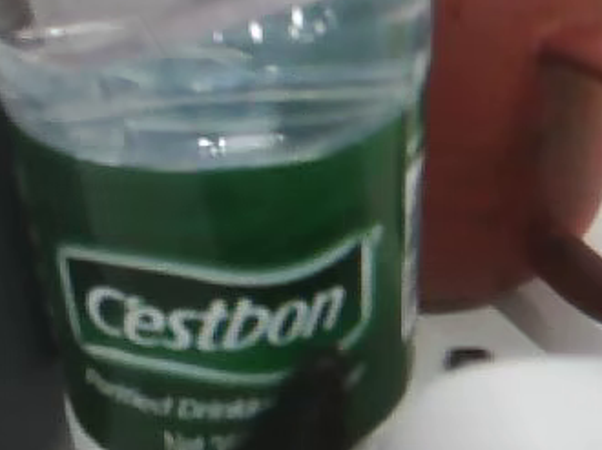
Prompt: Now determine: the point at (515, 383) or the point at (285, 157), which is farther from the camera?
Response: point at (285, 157)

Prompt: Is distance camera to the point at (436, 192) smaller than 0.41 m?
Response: yes

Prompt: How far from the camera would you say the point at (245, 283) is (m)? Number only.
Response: 0.116

